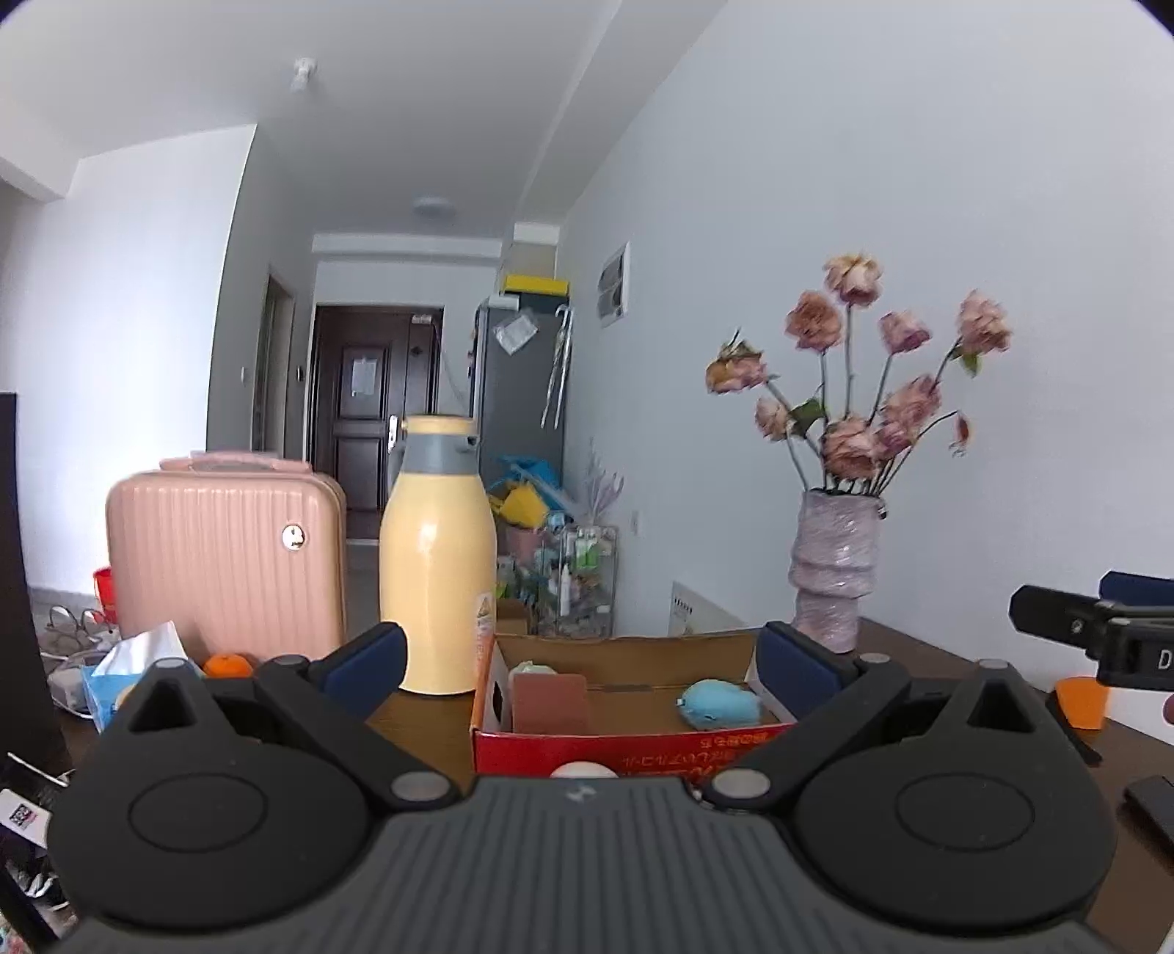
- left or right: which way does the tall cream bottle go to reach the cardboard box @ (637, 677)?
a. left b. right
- b. right
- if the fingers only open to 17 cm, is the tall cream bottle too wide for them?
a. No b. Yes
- a. No
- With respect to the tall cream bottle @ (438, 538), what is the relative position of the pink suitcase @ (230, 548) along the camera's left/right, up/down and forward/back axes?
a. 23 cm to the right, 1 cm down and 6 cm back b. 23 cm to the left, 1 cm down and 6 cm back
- b. 23 cm to the left, 1 cm down and 6 cm back
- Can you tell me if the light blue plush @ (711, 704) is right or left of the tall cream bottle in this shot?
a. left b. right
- b. right
